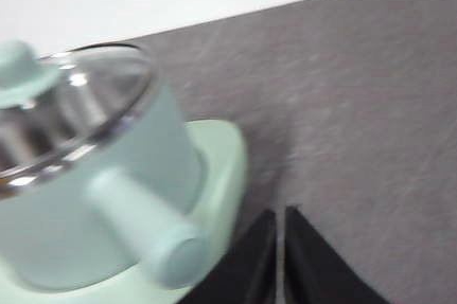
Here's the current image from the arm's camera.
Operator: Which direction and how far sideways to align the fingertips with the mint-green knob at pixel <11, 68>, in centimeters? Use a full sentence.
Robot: To be in line with the mint-green knob at pixel <11, 68>, the fingertips should slide 16.0 cm to the left.
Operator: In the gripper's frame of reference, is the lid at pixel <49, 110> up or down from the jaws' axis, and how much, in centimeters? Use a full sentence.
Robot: The up/down offset of the lid at pixel <49, 110> from the tool axis, in the gripper's frame, is 3.6 cm down.
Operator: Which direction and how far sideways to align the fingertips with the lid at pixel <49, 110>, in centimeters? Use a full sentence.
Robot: To be in line with the lid at pixel <49, 110>, the fingertips should slide 14.3 cm to the left.
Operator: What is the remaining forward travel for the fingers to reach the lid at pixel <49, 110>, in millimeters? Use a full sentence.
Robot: The approach depth from the fingertips to the lid at pixel <49, 110> is about 174 mm.
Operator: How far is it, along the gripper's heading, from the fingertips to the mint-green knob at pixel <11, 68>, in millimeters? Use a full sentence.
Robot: The approach-axis offset between the TCP and the mint-green knob at pixel <11, 68> is 172 mm.
